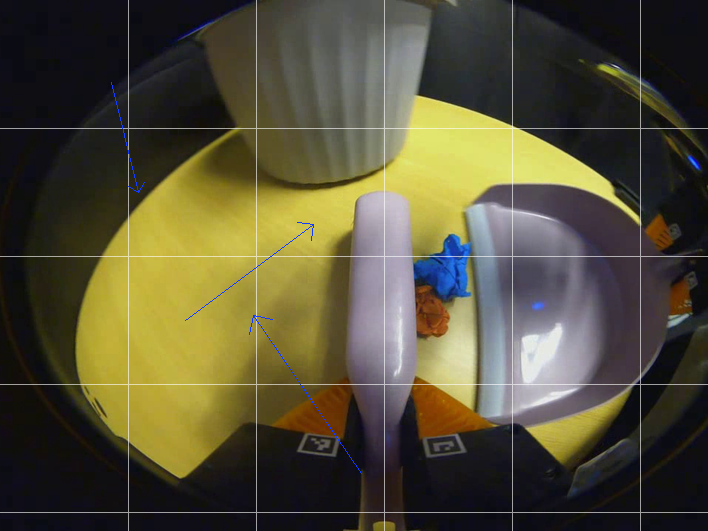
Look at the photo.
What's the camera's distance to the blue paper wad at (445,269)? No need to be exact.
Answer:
6 inches
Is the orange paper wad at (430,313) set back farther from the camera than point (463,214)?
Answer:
no
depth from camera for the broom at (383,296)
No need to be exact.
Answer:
5 inches
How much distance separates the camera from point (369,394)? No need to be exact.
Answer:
4 inches
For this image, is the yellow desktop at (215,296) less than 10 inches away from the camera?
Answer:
yes
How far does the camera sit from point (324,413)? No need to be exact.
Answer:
4 inches
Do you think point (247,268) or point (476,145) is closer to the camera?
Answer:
point (247,268)
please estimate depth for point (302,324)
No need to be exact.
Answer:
7 inches
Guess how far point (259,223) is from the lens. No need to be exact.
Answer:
9 inches
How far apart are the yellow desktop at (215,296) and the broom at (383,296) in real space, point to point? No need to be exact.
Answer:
7 inches
